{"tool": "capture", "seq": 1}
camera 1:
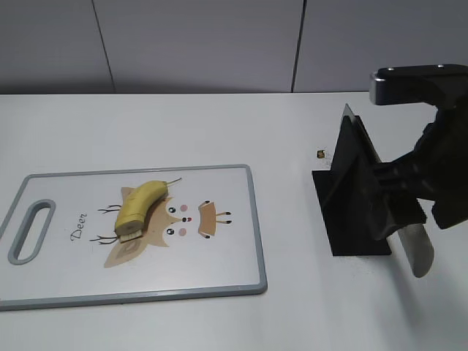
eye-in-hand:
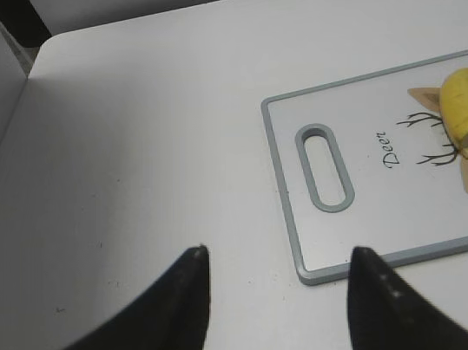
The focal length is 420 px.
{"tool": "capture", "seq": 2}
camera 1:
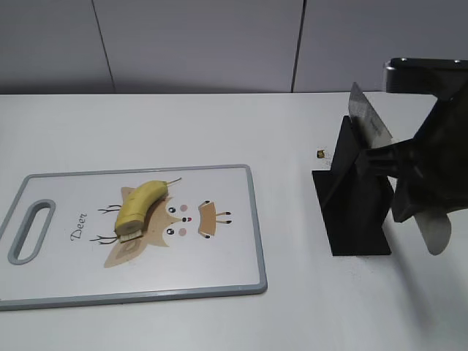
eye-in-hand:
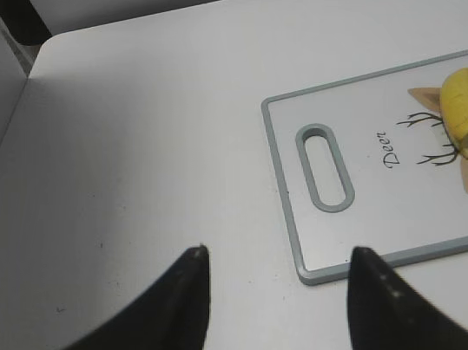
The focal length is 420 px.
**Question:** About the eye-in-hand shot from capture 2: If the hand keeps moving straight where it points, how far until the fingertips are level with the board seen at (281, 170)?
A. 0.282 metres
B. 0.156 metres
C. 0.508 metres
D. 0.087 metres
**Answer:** A.

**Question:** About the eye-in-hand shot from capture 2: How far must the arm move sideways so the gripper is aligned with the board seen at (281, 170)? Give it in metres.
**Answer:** Right 0.007 metres

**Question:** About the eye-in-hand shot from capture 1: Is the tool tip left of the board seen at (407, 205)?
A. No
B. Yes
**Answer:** B.

